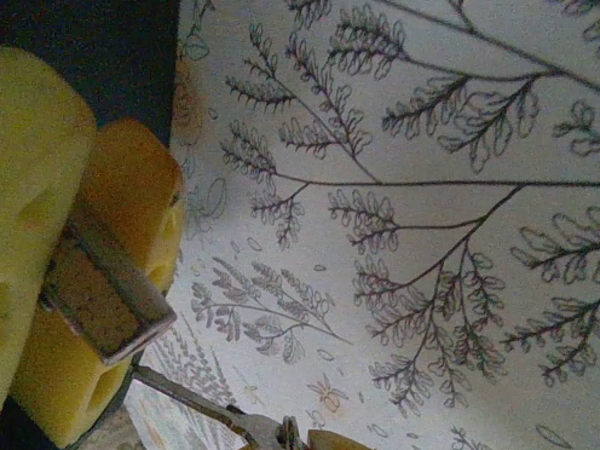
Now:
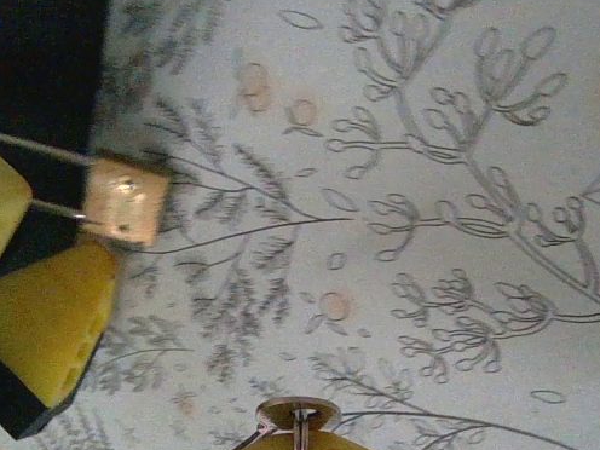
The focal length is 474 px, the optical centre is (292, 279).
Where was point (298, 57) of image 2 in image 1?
out of view
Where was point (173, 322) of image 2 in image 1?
[320, 293]
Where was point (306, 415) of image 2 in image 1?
moved
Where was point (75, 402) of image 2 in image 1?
[190, 328]
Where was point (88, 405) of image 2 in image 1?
[204, 339]
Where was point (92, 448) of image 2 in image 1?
[210, 380]
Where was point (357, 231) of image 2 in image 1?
out of view
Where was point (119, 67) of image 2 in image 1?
out of view
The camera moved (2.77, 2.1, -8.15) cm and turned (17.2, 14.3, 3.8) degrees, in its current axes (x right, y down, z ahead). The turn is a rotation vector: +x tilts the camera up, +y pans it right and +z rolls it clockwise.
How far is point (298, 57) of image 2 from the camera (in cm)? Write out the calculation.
In image 1: out of view, so can't triangulate
Depth ≈ 12.5 cm
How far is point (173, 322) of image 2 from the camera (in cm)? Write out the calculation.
In image 1: (320, 293)
Lens distortion: small
With the camera's turn undone = (320, 293) rotated by (-17.2, -14.3, -3.8) degrees = (204, 445)
Parallax in y = 445 - 322 = 123 px
Pixels from centre = 445 - 279 = 166 px
Depth = (focal length × move down - pixels from centre × move ahead) / parallax = (474 × 2.1 - 166 × (-8.15)) / 123 = (995.4 - (-1352.9)) / 123 = 2348.3 / 123 = 19.1 cm
